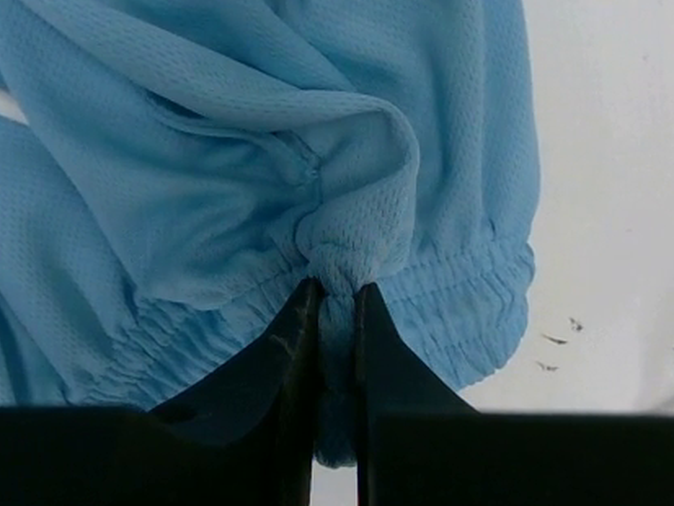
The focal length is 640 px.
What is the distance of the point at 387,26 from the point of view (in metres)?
0.17

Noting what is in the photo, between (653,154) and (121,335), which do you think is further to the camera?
(653,154)

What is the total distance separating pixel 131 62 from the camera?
0.15 m

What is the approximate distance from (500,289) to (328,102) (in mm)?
83

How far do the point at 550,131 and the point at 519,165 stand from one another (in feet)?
0.13

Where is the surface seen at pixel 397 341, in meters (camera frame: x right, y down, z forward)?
(0.010, 0.014, 0.105)

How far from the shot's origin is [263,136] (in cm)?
16.6

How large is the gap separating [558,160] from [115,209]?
6.13 inches

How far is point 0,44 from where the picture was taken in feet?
0.49

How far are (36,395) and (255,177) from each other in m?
0.09

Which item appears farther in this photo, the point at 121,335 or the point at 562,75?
the point at 562,75

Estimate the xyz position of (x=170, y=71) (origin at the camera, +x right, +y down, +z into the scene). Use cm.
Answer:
(-4.0, -4.3, 15.2)

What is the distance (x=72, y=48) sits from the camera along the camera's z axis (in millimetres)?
152

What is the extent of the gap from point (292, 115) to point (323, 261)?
0.124ft

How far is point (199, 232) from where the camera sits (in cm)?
17.2

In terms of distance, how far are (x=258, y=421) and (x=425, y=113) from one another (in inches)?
4.89

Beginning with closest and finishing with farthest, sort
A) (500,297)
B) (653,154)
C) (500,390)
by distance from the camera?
(500,297) < (653,154) < (500,390)

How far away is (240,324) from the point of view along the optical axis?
17.9 cm

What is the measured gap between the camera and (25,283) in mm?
175

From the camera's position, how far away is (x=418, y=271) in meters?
0.19

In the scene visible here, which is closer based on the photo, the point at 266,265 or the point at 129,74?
the point at 129,74

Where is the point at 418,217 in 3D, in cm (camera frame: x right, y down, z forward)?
(2.4, -1.0, 18.5)

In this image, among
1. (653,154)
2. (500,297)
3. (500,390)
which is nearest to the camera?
(500,297)
